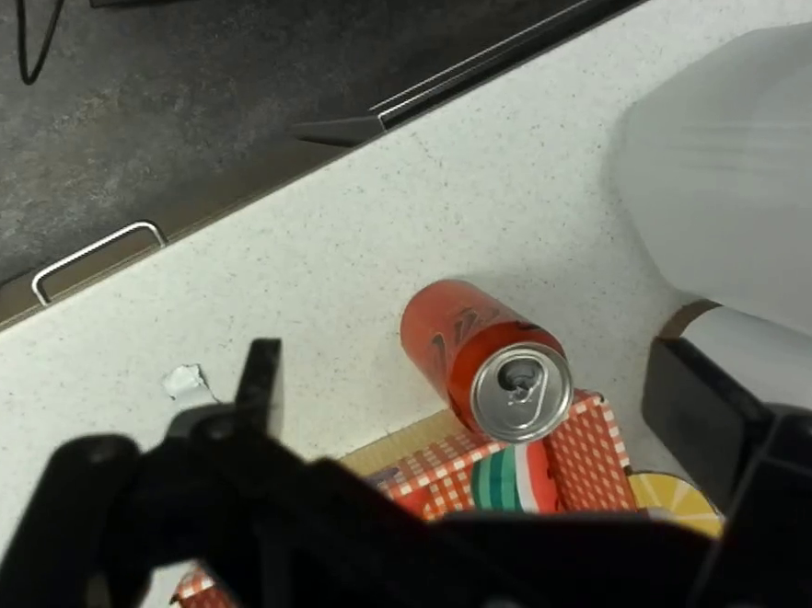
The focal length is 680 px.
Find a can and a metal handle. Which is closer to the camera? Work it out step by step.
Can: pixel (492, 361), depth ≈ 33.8 cm
Metal handle: pixel (87, 250), depth ≈ 52.1 cm
Depths: 33.8 < 52.1
Closer: can
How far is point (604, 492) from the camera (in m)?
0.410
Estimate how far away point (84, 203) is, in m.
1.245
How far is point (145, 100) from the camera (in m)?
1.222
